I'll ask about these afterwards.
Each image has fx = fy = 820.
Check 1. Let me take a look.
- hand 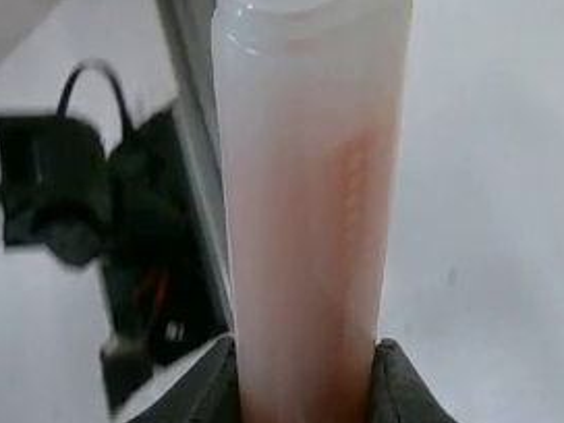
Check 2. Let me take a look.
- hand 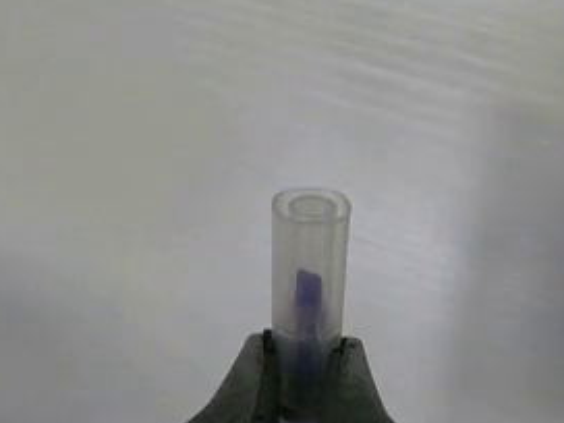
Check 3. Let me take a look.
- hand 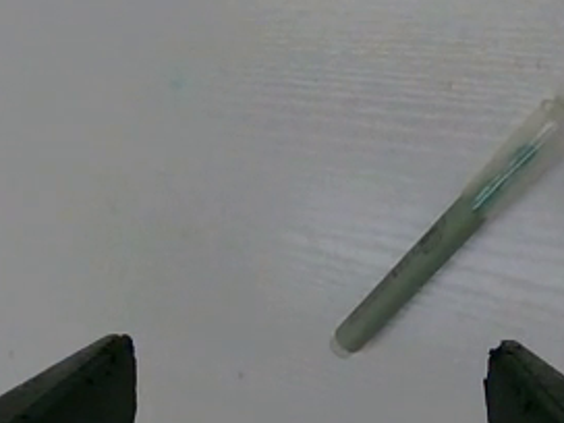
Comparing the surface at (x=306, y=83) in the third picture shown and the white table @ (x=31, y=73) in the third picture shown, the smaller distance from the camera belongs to the surface at (x=306, y=83) in the third picture shown.
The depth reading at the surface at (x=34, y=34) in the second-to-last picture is 247 millimeters.
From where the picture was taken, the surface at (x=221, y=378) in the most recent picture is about 338 millimeters away.
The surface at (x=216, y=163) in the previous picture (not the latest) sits 232 millimeters from the camera.
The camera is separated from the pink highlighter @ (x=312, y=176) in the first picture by 89 millimeters.
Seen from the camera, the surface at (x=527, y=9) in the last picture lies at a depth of 219 millimeters.
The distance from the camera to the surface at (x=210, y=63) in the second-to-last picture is 222 millimeters.
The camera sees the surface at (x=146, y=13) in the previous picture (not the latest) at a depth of 226 millimeters.
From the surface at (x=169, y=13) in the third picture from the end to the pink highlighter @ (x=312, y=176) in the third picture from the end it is 642 millimeters.
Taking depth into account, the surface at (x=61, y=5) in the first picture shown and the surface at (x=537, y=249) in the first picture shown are 549 millimeters apart.
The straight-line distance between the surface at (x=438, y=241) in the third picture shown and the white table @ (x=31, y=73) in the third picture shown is 180 millimeters.
